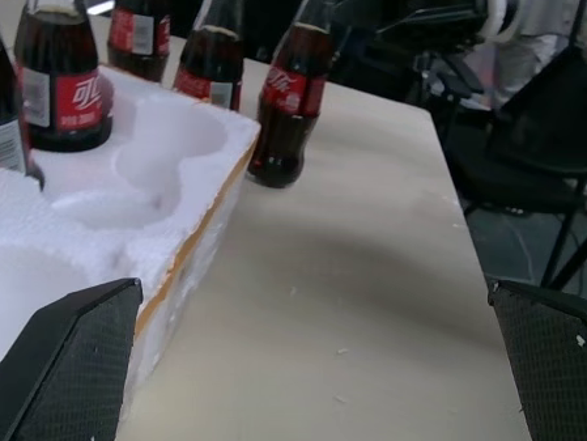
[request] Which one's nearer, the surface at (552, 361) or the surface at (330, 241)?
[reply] the surface at (552, 361)
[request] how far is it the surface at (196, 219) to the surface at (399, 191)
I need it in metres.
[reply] 0.341 meters
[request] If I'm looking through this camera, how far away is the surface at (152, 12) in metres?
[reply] 0.448 meters
